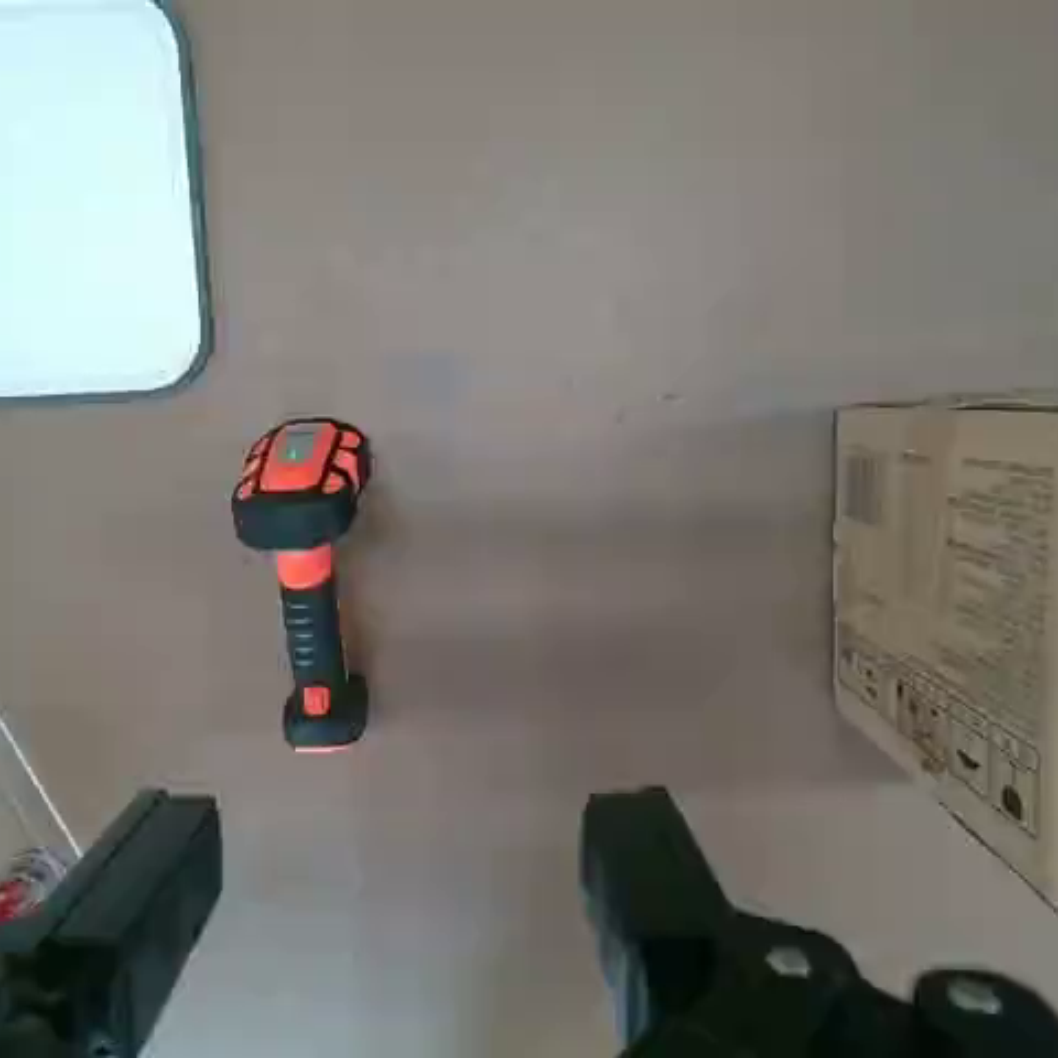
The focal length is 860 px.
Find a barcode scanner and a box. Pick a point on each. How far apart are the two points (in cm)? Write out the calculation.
Barcode scanner: at (305, 479), depth: about 47.6 cm
Box: at (995, 534), depth: about 36.5 cm
Difference across the image: about 31.8 cm
Depth difference = 47.6 - 36.5 = 11.1 cm
Distance = sqrt(difference across the image^2 + depth difference^2) = sqrt(31.8^2 + 11.1^2) = 33.7 cm
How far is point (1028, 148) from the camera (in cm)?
50.8
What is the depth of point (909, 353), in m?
0.530
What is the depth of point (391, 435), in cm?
54.8
